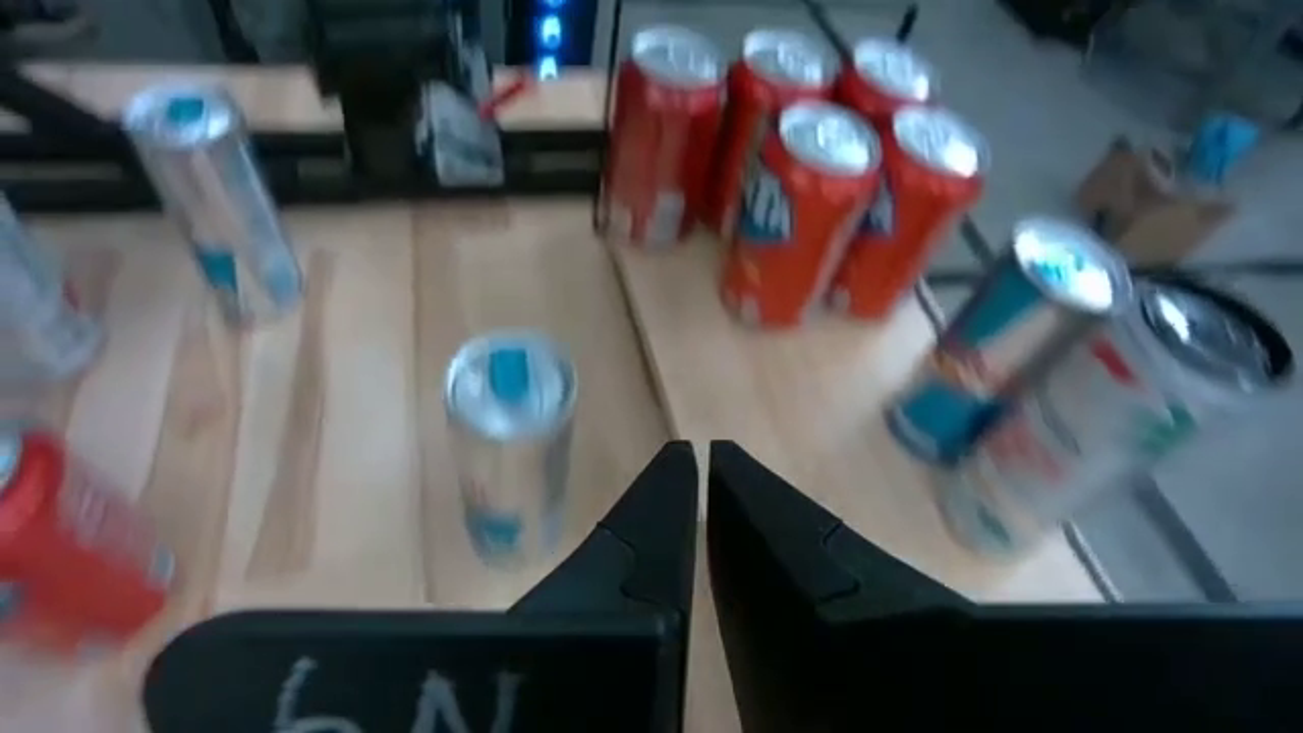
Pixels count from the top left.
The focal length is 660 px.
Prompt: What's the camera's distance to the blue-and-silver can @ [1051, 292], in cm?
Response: 27.2 centimeters

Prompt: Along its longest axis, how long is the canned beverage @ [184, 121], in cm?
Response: 13.9 centimeters

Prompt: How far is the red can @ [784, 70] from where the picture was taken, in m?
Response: 0.376 meters

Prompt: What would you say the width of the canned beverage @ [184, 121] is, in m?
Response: 0.049 meters

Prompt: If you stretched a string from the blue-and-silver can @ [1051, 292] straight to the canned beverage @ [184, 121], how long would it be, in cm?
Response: 41.4 centimeters

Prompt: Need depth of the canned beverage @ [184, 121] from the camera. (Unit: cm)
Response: 32.7 centimeters

